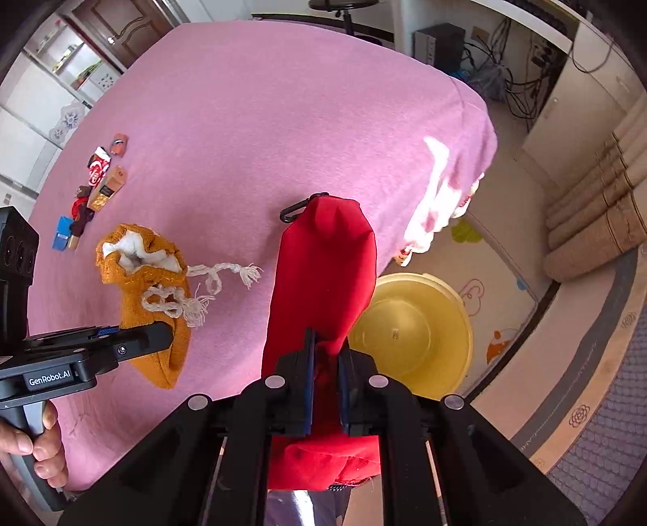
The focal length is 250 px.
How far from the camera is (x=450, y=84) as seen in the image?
0.841 ft

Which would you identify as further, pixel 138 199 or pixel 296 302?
pixel 138 199

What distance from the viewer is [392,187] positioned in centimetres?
24.9

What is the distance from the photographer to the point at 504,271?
0.649 m

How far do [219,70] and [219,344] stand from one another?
0.533 meters

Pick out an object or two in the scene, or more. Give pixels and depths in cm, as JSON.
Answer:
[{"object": "yellow basin", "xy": [417, 332], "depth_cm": 64.9}]

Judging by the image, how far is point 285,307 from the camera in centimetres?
13.4

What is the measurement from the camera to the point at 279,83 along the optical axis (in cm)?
30.1

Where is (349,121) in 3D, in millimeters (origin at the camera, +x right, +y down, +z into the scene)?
(32, -176, 251)

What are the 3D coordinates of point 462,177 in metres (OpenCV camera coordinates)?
(0.206, -0.137, 0.303)

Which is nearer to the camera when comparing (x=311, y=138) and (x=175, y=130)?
(x=311, y=138)

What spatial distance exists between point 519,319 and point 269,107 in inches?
34.05

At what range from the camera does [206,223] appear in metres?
0.264

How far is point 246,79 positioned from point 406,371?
0.783 meters

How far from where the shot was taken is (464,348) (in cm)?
41.4

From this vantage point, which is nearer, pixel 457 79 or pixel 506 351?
pixel 457 79

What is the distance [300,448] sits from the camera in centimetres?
8.7

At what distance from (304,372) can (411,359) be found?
25.39 inches
